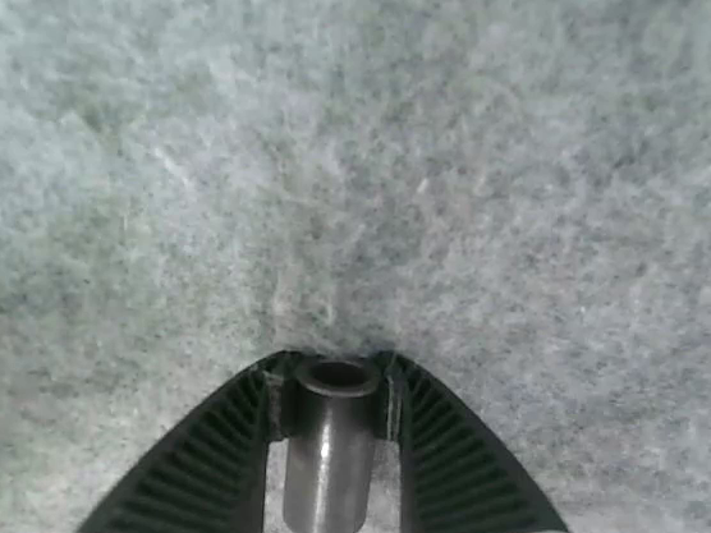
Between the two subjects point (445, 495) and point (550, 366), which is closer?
point (445, 495)

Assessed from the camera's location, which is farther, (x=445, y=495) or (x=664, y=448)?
(x=664, y=448)

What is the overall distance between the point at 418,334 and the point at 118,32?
80 millimetres

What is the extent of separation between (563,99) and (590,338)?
0.048m

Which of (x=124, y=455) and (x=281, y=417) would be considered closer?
(x=281, y=417)

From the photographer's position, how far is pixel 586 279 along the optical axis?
112 mm

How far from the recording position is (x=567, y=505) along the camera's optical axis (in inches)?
5.06

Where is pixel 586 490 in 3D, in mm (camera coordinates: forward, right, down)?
(127, 52, 50)

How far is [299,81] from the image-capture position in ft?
0.346

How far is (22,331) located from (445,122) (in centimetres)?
9.9

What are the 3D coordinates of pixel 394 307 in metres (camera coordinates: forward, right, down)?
(0.117, 0.008, 0.008)

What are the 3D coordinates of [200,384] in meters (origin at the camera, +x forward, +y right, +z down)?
(0.127, -0.034, 0.026)

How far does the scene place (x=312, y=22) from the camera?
0.102 meters

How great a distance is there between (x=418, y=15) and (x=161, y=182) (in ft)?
0.187

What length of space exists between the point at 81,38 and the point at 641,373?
12.6 centimetres

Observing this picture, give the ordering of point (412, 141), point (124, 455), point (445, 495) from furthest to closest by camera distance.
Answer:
point (124, 455)
point (412, 141)
point (445, 495)

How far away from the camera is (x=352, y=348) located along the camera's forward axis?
12.1cm

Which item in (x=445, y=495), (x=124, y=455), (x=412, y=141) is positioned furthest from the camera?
(x=124, y=455)

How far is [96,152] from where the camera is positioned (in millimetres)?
113

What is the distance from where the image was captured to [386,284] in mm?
116

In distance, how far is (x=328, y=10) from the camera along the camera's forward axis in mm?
102

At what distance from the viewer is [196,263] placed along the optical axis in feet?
0.388
